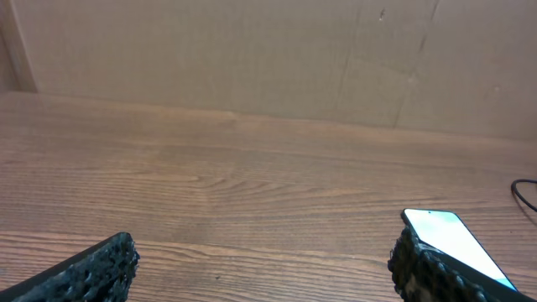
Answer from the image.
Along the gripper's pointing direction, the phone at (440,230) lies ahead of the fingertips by 194 millimetres.
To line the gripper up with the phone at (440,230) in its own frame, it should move 218 millimetres to the right and 168 millimetres down.
